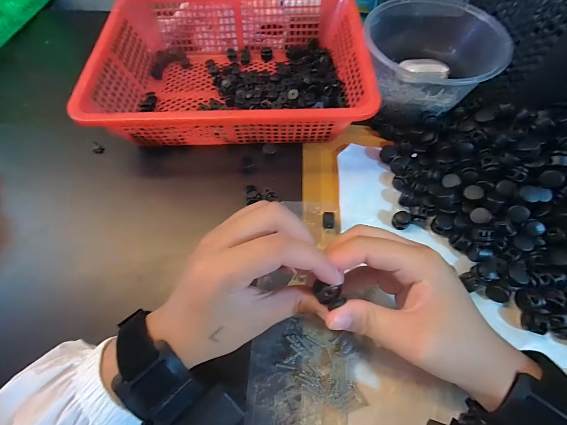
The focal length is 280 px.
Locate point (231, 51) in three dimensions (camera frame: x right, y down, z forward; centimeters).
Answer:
(-7.5, -23.1, 39.7)

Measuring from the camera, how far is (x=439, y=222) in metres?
0.279

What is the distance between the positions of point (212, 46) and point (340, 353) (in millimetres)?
420

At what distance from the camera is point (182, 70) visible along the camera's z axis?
1.270 feet

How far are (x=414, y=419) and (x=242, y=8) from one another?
47.7cm

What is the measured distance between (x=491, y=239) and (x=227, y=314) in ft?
0.777

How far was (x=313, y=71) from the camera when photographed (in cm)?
36.7

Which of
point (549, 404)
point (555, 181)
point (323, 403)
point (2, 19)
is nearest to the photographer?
point (549, 404)

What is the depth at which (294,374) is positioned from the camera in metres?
0.230

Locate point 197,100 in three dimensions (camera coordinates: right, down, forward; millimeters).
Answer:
(-112, -146, 362)

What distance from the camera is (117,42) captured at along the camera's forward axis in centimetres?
32.8

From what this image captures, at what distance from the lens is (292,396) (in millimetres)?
224

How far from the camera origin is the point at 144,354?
0.176 m

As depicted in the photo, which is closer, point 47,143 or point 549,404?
point 549,404

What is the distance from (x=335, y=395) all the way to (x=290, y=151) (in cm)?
24.2

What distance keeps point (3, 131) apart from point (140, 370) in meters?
0.487

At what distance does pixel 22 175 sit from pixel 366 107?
563 mm

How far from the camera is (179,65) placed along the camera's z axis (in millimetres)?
390

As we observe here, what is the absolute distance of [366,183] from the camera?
0.311 m

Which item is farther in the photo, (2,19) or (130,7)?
(2,19)

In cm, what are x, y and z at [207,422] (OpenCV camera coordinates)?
(-5.1, 14.1, 19.2)

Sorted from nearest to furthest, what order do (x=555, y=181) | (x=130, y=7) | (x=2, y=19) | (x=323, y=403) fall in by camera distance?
(x=323, y=403) < (x=555, y=181) < (x=130, y=7) < (x=2, y=19)

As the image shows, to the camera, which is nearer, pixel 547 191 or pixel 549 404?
pixel 549 404
